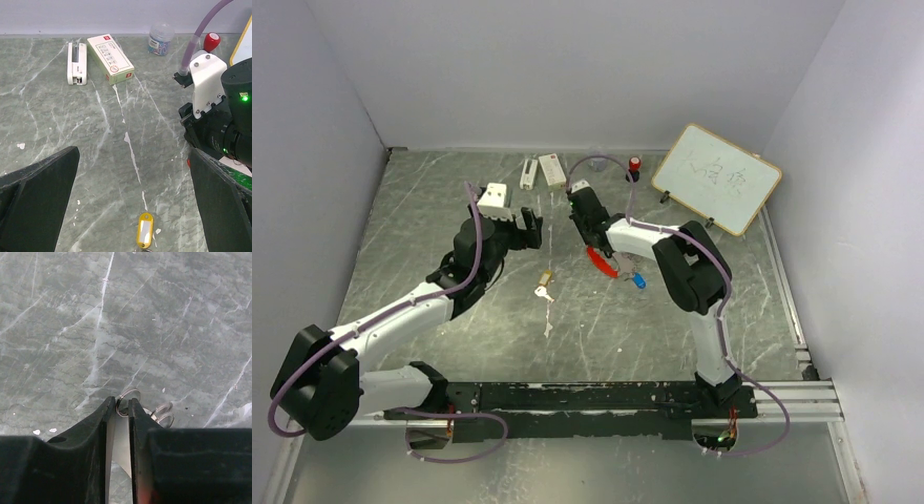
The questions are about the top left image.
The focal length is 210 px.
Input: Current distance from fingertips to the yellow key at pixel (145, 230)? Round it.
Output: 21 cm.
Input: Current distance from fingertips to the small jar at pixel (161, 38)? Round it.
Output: 40 cm.
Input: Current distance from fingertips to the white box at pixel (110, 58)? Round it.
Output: 33 cm.
